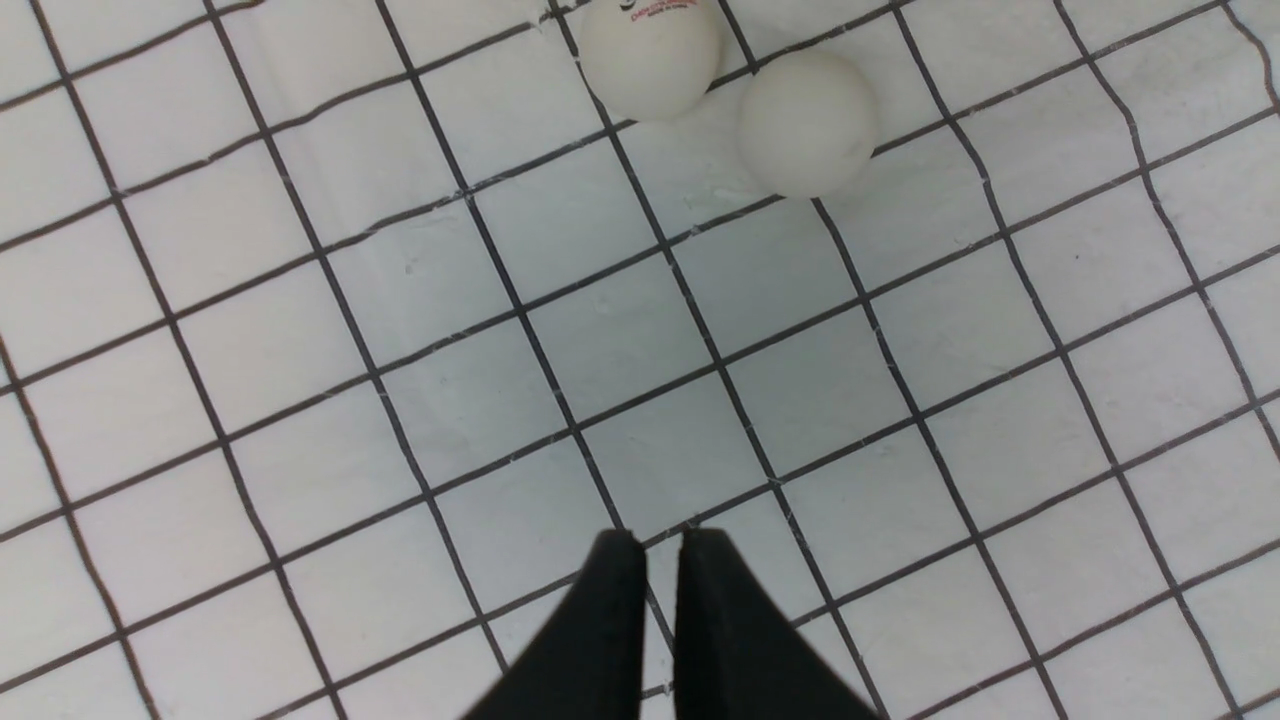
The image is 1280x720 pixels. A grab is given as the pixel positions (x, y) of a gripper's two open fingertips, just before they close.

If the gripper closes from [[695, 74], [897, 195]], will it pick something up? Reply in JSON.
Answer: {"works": false, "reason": "blocked"}

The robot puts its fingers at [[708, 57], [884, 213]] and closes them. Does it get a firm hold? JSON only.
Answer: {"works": false, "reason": "blocked"}

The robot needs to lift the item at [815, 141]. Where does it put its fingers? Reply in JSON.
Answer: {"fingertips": [[748, 241], [842, 30]]}

